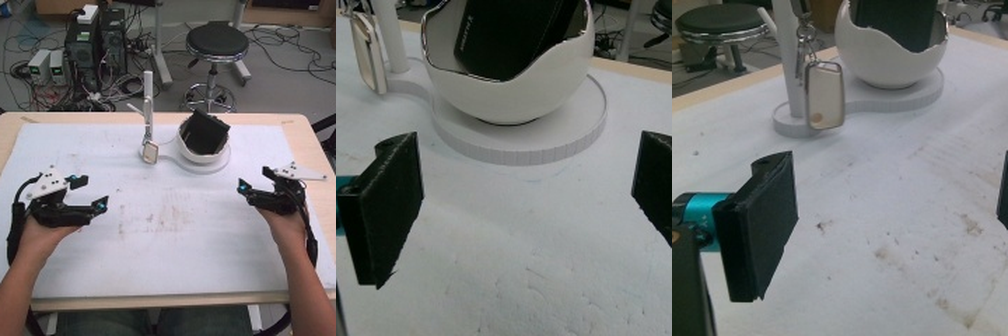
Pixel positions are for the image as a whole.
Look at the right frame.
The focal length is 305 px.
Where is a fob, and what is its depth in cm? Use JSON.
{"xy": [824, 94], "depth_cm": 28.9}
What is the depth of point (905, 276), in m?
0.205
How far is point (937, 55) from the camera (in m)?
0.343
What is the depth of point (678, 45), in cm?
200.0
